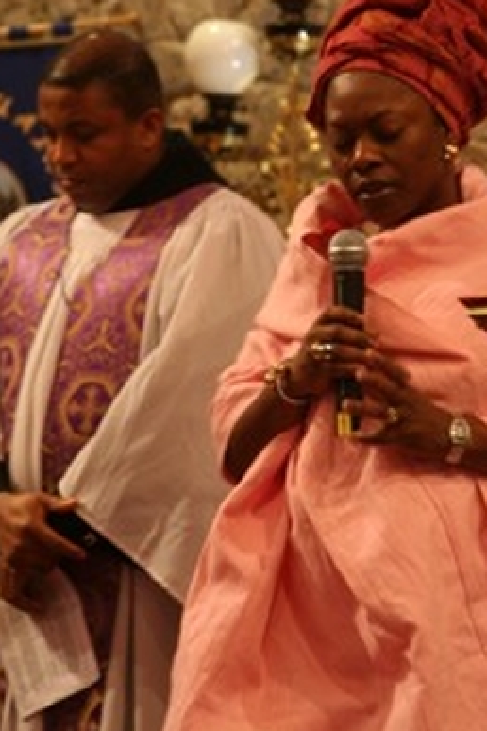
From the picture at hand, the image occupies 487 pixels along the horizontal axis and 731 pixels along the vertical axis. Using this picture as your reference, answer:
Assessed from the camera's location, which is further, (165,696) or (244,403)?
(165,696)

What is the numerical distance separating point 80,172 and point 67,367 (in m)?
0.31

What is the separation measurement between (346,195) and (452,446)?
1.24ft

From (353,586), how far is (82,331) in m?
1.62

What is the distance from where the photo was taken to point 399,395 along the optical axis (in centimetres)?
327

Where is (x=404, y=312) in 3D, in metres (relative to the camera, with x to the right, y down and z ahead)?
(0.18, -0.06, 3.38)

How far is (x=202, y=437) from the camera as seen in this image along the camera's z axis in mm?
4738

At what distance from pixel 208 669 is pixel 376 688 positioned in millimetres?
185

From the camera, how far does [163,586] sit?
4.65 metres

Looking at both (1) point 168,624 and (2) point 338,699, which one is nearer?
(2) point 338,699

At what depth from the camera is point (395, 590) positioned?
3.26 metres

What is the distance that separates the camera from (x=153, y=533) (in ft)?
15.3

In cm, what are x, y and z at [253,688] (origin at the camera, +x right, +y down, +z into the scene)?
(1, 36, 336)

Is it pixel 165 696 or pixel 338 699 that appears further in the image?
pixel 165 696

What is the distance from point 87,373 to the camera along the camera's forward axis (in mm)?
4797

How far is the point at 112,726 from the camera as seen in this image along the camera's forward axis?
184 inches

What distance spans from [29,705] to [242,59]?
397 cm

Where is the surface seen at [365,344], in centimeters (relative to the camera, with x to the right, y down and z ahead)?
(13, -2, 323)

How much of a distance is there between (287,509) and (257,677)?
0.63ft

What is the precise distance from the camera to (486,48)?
11.4ft

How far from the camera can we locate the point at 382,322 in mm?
3358
